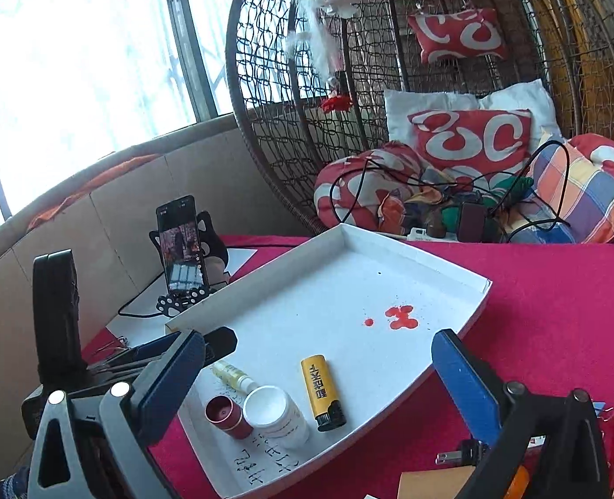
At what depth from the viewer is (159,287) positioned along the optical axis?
488 millimetres

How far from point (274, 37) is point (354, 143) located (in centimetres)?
39.0

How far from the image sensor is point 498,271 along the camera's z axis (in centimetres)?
27.9

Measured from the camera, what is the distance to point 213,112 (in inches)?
28.22

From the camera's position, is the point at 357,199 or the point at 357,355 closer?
the point at 357,355

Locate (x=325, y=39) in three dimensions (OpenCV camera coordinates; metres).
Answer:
(0.034, -0.461, 0.463)

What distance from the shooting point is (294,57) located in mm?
589

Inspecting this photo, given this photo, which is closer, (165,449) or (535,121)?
(165,449)

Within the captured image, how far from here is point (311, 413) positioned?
0.681 feet

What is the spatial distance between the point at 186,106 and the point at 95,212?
1.631 ft

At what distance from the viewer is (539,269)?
24.9 cm

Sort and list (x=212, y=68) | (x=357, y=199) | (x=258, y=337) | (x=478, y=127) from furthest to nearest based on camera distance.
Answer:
1. (x=212, y=68)
2. (x=478, y=127)
3. (x=357, y=199)
4. (x=258, y=337)

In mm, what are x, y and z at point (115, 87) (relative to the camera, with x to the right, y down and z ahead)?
(-558, -465, 528)

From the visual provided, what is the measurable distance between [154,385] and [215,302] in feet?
0.942

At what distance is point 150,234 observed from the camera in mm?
401

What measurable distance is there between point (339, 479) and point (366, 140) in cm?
80.7

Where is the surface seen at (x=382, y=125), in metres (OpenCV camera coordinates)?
(0.238, -0.400, 0.783)

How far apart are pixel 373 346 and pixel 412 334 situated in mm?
42

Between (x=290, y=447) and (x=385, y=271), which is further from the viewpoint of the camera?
(x=385, y=271)

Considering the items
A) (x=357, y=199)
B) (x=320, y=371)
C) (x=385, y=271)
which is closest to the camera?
(x=320, y=371)

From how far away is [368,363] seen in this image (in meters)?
0.238

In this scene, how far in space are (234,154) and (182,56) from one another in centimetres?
40.4

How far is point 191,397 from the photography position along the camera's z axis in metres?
0.235
